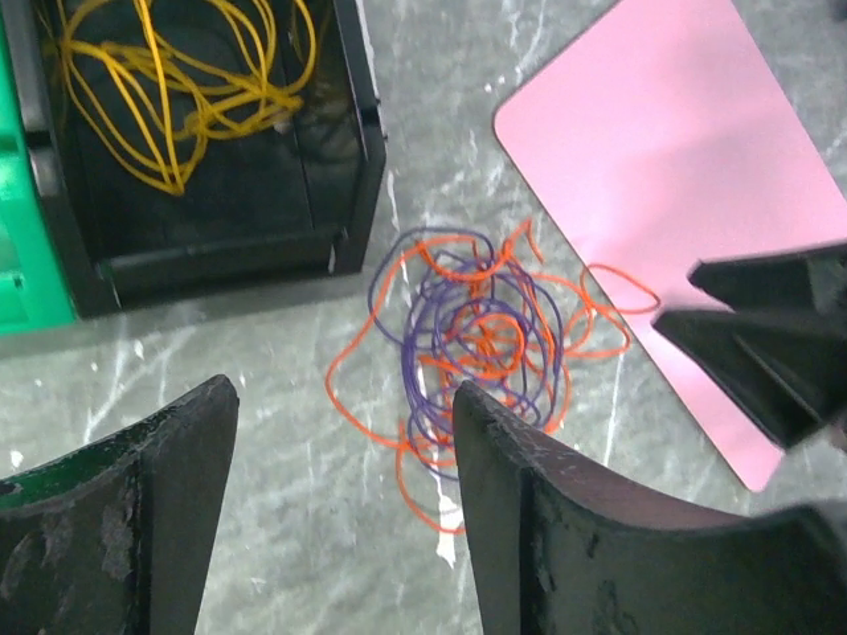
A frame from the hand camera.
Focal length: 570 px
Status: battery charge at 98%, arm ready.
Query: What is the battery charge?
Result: 98%
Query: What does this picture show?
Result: It shows a gripper above a marble-patterned surface with tangled purple and orange cords, a black bin holding yellow cord, and a flat pink object.
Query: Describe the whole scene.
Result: A tangle of purple and orange cord lies on a grey, marble-patterned surface, with a flat pink object to its right. A black bin at the upper left holds yellow cord, and part of a green plastic object shows at the left edge. Dark gripper fingers reach in from the bottom, and another dark, pointed object comes in from the right.
Query: Ignoring left-right and up-down, how far ahead of the fingers along the approach axis is the glossy black bin at pixel <356, 199>? Roughly is fine. Tell me briefly.
Result: Close to 10 cm.
